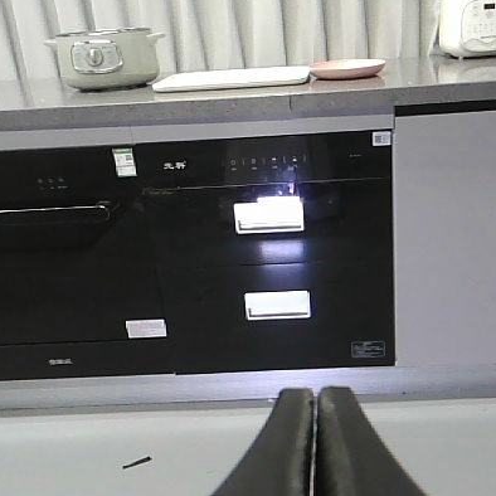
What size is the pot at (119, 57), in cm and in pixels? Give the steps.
Actual span: about 23.7 cm
Opposite edges: (57, 63), (155, 54)
Span in the image = sqrt((155 - 57)^2 + (63 - 54)^2) = 98 px
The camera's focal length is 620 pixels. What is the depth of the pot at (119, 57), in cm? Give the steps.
Distance from the camera = focal length * actual span / span in the image = 620 * 23.7 / 98 = 149.9 cm
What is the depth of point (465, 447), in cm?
149.6
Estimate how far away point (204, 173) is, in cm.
143.3
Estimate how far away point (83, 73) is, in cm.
152.1
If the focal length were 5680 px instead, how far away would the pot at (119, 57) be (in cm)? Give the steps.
Distance from the camera = focal length * actual span / span in the image = 5680 * 23.7 / 98 = 1373.6 cm
